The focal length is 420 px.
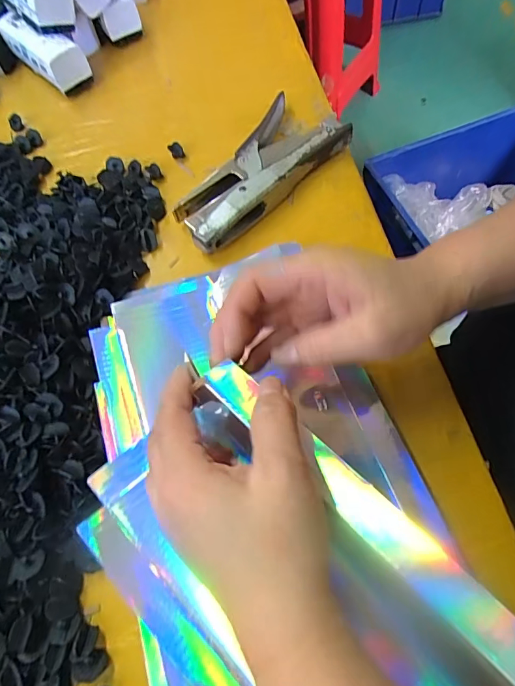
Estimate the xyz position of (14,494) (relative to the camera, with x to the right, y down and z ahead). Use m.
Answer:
(-0.152, 0.095, 0.269)

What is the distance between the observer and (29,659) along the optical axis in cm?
24.2

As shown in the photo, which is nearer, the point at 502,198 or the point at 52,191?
the point at 52,191

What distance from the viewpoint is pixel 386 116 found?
148.8cm

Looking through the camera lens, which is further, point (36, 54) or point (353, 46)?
point (353, 46)

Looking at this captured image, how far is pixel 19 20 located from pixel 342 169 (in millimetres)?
378

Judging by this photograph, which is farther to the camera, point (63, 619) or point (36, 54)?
point (36, 54)

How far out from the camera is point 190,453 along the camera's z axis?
0.646 feet

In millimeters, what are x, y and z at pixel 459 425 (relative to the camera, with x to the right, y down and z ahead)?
(142, 58, 288)

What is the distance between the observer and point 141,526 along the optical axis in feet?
0.812

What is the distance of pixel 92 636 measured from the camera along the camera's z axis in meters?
0.247

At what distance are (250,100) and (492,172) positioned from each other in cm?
97.5

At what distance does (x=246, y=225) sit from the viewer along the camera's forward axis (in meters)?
0.364

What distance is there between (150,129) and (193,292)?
22.2 cm

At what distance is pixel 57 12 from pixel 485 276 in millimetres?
485

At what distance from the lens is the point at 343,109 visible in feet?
4.508

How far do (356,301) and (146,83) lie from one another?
1.333 feet

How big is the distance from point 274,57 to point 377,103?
3.827ft

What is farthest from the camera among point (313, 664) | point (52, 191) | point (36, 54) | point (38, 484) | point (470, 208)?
point (470, 208)

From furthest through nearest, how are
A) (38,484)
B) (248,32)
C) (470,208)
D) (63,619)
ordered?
(470,208), (248,32), (38,484), (63,619)

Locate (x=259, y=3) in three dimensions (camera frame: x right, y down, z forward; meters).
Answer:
(0.004, -0.409, 0.515)

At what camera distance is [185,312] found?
1.100 ft

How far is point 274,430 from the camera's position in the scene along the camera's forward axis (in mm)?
189
